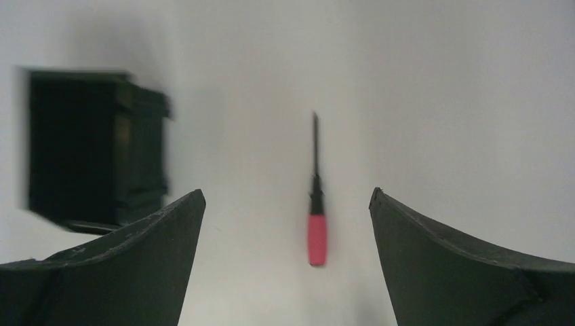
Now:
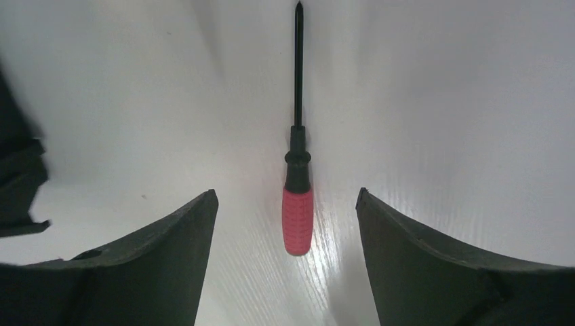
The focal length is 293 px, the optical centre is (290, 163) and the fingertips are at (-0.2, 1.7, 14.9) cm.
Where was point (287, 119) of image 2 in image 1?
[308, 173]
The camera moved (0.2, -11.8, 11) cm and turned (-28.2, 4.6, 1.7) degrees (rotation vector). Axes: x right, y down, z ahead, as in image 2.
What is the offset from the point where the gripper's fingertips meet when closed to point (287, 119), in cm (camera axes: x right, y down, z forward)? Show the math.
Same point in image 1: (308, 173)
Lens distortion: small
With the camera's turn undone = (308, 173) rotated by (28.2, -4.6, -1.7) degrees = (283, 18)
Disparity in y = 18 - 119 = -101 px
Pixels from centre = 18 - 163 = -145 px
Depth = (focal length · move down - pixels from centre · move ahead) / disparity = (293 · (-11.8) - (-145) · 11) / (-101) = (-3457.4 - (-1595)) / (-101) = -1862.4 / (-101) = 18.4 cm
Right of the camera = (x - centre x) · depth / focal length = (287 - 290) · 18.4 / 293 = -0.2 cm
Down from the camera = (y - centre y) · depth / focal length = (119 - 163) · 18.4 / 293 = -2.8 cm
Offset = (right, down, depth) - fingertips = (-0.2, -2.8, 18.4) - (-0.2, 1.7, 14.9) = (0.0, -4.5, 3.5) cm
Is that point where the fingertips would close? no
